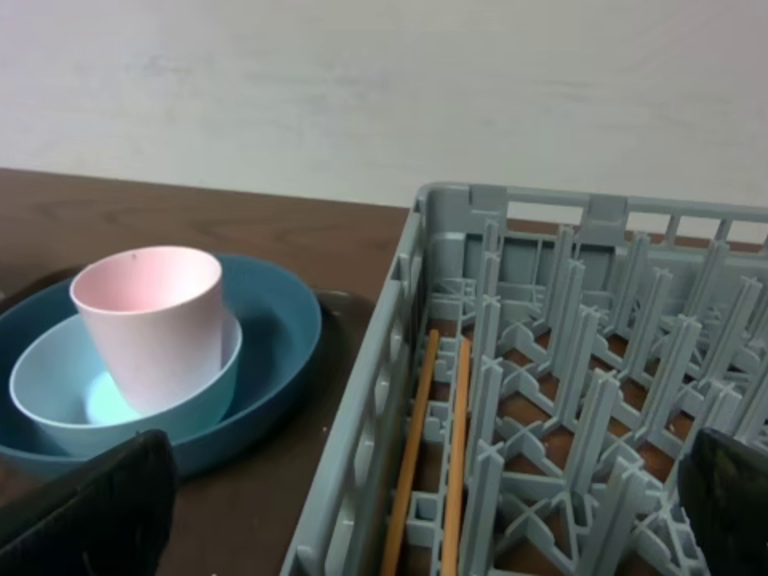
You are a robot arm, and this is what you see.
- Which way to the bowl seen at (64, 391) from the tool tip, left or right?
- left
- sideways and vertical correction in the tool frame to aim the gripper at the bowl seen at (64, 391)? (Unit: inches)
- left: 8.3 inches, down: 4.4 inches
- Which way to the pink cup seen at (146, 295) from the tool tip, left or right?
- left
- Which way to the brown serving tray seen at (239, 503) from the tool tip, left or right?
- left
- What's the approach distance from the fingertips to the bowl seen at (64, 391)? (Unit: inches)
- 7.0 inches
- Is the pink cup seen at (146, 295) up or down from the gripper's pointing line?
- down
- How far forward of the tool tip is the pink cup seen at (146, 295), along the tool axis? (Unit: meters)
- 0.210 meters
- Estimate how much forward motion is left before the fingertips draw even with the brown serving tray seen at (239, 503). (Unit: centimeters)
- 12.6 centimeters
